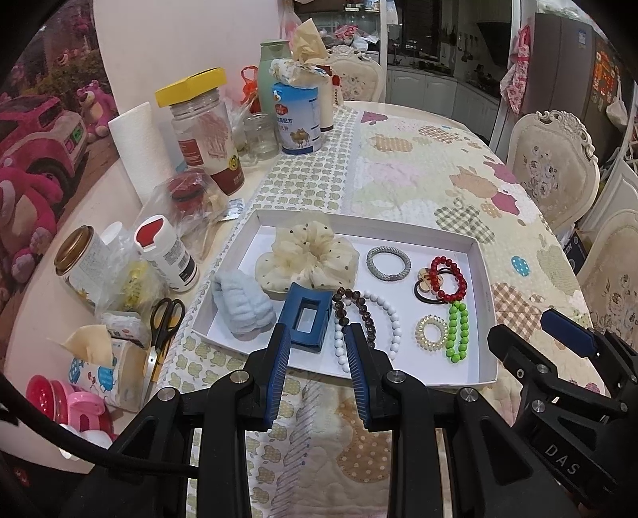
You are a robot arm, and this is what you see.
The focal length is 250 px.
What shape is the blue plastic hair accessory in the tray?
It is roughly rectangular with an opening in the middle.
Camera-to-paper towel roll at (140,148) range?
28.7 cm
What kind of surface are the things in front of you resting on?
They are on a table covered with a patterned, patchwork-style tablecloth.
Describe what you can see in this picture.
Black and blue gripper jaws reach toward a white tray of bracelets and hair accessories on a cloth-covered dining table, with jars and other household items to the left and a kitchen in the background.
